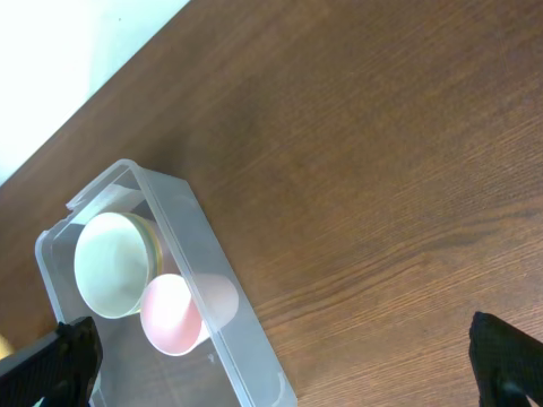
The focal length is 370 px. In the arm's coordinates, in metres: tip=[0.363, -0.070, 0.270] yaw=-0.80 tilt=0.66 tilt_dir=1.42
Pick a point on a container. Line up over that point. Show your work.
Container: pixel (190, 386)
Spot straight below the gripper: (403, 261)
Offset right in the picture ≈ -0.252 m
Offset up in the picture ≈ -0.161 m
Picture right, in the arm's axes = (cos(yaw), sin(yaw)) = (cos(-0.80), sin(-0.80)) = (0.697, -0.717)
Picture up, in the arm's axes = (-sin(yaw), cos(yaw)) = (0.717, 0.697)
Move = offset right × picture right + offset up × picture up = -0.252 × (0.697, -0.717) + (-0.161) × (0.717, 0.697) = (-0.291, 0.068) m
Goal = tip + move = (0.363, -0.070) + (-0.291, 0.068) = (0.072, -0.002) m
Distance to move = √((-0.291)² + 0.068²) = 0.299 m
Lined up already (within 0.02 m)? 0.299 ≥ 0.02, so no
